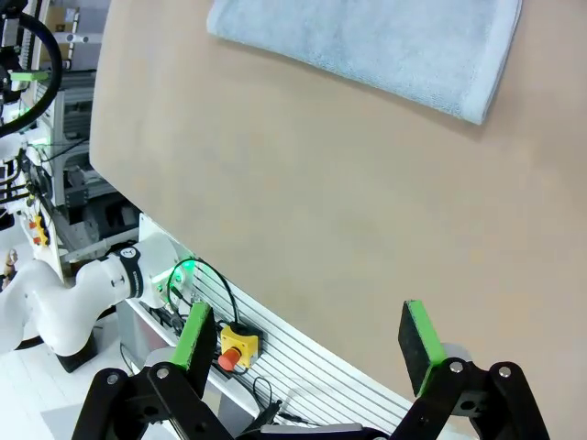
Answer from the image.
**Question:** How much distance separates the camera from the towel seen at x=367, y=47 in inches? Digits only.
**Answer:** 11.8

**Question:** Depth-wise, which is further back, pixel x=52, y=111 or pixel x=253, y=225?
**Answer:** pixel x=52, y=111

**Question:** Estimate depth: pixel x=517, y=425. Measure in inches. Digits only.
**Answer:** 2.6

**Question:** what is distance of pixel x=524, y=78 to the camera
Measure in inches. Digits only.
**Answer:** 9.0

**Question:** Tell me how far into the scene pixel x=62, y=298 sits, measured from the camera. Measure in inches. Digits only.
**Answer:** 21.5

